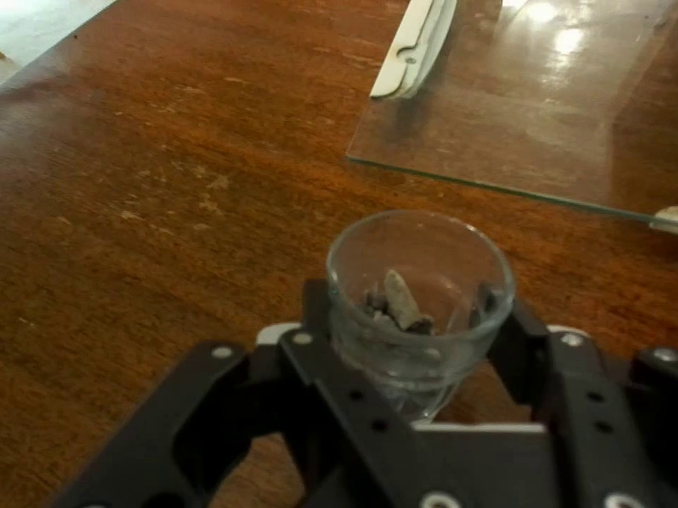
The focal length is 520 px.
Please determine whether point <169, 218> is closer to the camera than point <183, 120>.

Yes.

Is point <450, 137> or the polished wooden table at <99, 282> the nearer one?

The polished wooden table at <99, 282>.

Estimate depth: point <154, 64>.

34.7 centimetres.

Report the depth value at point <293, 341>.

12.2 centimetres.

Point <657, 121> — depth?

28.0 centimetres.

